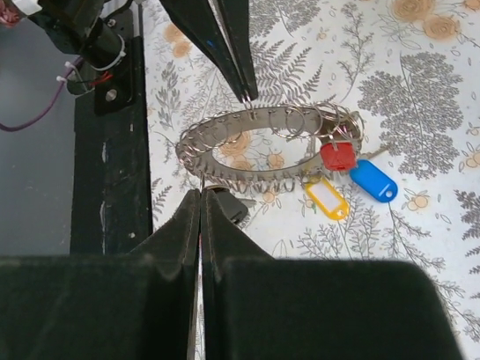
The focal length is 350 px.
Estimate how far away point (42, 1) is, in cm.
40.1
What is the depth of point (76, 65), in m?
0.584
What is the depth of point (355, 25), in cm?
38.6
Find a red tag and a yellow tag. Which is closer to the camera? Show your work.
Red tag: at (336, 155), depth ≈ 24.8 cm
Yellow tag: at (327, 198), depth ≈ 33.0 cm
Compare the depths: 24.8 < 33.0
Closer: red tag
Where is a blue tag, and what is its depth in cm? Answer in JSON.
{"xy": [373, 181], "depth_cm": 30.0}
